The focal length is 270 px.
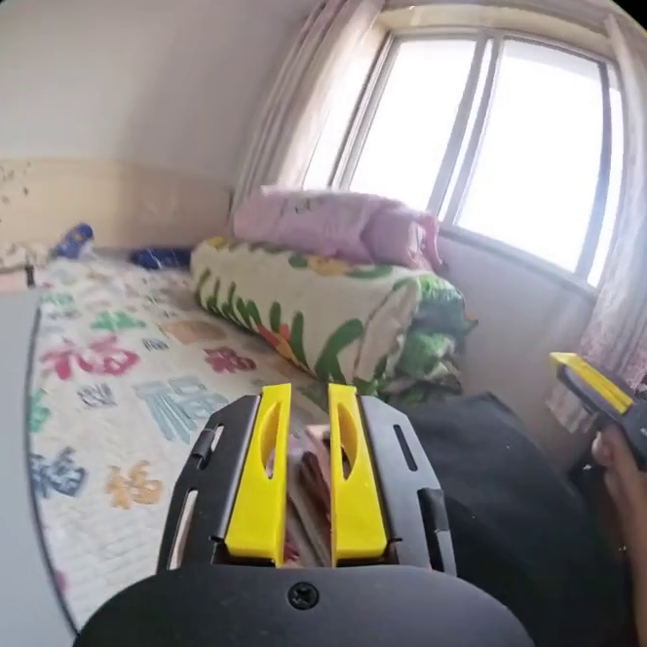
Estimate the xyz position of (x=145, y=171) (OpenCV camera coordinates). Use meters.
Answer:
(-1.344, -1.264, 1.743)

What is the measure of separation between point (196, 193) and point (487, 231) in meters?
2.178

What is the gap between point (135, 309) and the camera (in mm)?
864

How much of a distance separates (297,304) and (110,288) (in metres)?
0.935

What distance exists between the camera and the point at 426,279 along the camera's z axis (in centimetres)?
65.2

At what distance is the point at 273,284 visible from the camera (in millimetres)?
806

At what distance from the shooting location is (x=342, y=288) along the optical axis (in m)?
0.669

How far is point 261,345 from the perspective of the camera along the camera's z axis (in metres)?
0.879

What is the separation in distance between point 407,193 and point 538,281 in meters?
0.983

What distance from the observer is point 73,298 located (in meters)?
0.794

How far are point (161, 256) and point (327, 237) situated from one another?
4.585 ft

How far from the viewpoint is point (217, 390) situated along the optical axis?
0.551 m

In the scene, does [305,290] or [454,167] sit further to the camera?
[454,167]

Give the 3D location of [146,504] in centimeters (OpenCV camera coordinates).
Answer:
(-22.2, 21.3, 24.3)

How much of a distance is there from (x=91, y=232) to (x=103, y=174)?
1.523ft

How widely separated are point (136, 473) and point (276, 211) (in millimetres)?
1035

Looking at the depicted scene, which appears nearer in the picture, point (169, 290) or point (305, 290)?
point (305, 290)

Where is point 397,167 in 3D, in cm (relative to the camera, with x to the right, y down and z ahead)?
(48.0, -104.6, 166.0)

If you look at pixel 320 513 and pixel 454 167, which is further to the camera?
pixel 454 167

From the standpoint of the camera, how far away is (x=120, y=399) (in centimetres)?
40.7

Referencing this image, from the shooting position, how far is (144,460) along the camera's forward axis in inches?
12.09

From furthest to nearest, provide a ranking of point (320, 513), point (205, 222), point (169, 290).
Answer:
point (205, 222) → point (169, 290) → point (320, 513)

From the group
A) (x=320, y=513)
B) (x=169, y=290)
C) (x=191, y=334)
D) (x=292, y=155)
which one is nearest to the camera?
(x=320, y=513)
